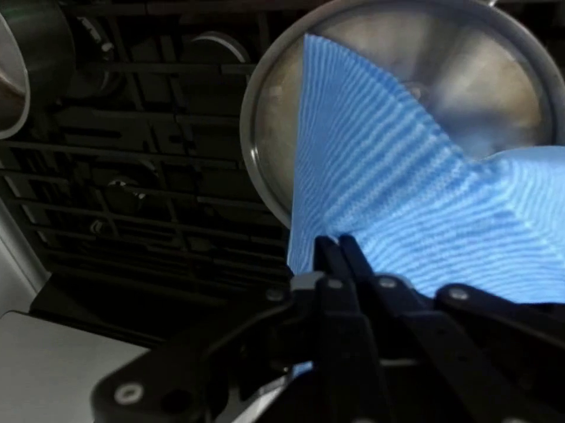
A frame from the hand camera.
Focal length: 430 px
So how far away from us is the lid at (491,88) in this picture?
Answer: Its depth is about 234 millimeters.
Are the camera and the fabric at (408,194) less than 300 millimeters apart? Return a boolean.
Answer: True
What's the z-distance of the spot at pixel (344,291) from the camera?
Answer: Its depth is about 123 millimeters.
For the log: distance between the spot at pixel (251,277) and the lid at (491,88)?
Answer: Roughly 391 millimeters in a straight line.
